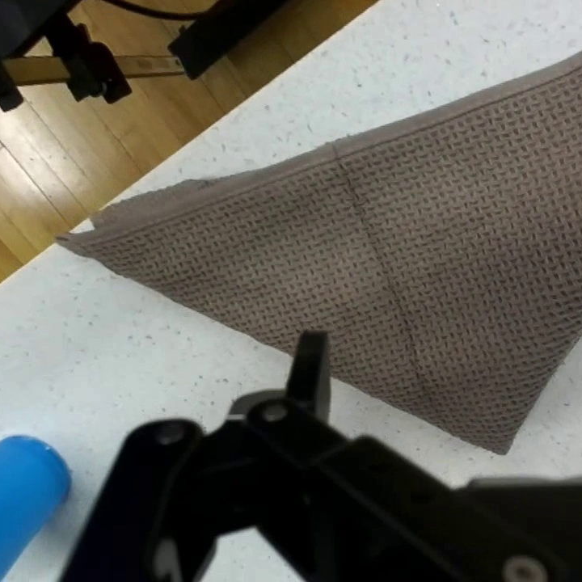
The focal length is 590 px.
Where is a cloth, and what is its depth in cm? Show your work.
Pixel: (420, 242)
Edges: (406, 118), (522, 424)
Size in pixels = √((522 − 406)² + (424 − 118)²) = 327 px
Actual size ≈ 15.6 cm
Depth = focal length × actual size / size in pixels = 590 × 15.6 / 327 = 28.1 cm
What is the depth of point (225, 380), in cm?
35.5
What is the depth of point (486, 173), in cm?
26.8
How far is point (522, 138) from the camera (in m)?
0.261
